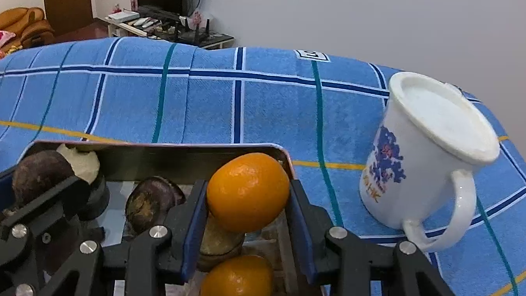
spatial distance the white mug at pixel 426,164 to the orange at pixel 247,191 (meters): 0.11
